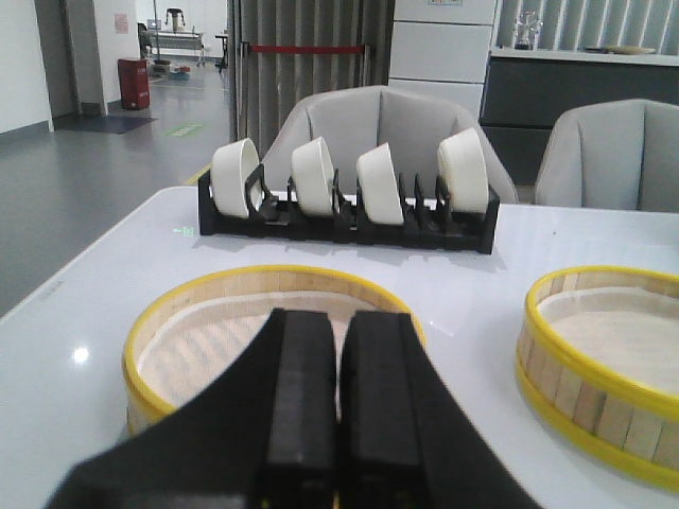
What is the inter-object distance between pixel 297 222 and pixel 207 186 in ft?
0.433

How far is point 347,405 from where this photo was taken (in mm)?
88

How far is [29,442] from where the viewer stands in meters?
0.366

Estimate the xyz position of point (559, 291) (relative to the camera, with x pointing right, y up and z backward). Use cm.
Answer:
(21.4, -5.9, -51.0)

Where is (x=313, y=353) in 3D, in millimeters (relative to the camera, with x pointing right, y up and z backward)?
(-5, -23, -97)

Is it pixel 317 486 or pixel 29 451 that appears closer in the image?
pixel 317 486

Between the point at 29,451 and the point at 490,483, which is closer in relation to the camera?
the point at 490,483

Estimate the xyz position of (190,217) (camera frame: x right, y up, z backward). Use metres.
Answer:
(-0.226, 0.020, -0.786)

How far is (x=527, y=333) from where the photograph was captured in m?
0.436

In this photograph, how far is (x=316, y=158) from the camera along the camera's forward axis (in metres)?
0.706

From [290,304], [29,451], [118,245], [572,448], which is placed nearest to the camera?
[29,451]

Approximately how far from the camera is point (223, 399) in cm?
8.1

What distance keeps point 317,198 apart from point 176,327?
0.317m

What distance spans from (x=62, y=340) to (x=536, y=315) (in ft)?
1.377

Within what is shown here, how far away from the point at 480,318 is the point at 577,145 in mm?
672

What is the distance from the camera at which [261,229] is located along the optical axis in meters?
0.721

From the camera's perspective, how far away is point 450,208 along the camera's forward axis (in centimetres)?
73.8

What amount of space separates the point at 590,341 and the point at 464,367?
0.369 feet

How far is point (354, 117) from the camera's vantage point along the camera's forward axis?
1059 millimetres

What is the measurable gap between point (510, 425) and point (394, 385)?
362 mm

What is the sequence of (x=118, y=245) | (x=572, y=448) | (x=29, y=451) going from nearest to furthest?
1. (x=29, y=451)
2. (x=572, y=448)
3. (x=118, y=245)

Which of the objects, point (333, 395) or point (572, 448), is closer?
point (333, 395)

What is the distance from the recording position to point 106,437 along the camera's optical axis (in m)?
0.374
